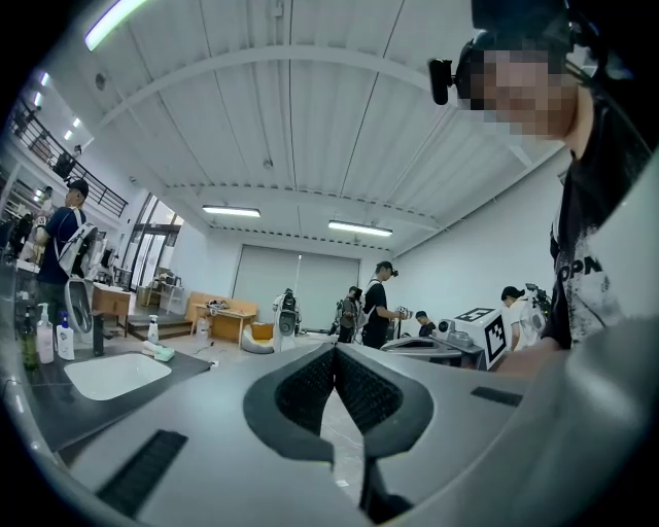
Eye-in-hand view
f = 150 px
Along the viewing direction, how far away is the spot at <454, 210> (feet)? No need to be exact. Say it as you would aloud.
Seven feet
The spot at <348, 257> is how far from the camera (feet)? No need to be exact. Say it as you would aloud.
Fifteen feet
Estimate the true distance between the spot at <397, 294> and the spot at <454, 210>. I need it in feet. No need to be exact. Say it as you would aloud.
Eight feet
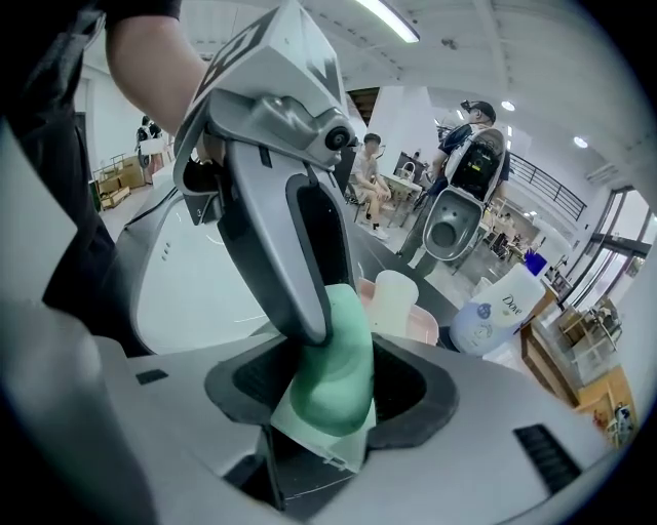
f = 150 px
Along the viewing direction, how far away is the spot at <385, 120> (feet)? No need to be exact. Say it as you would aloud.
Eight feet
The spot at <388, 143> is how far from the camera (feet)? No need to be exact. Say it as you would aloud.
Eight feet
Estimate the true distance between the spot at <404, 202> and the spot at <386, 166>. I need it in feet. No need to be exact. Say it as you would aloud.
Three feet
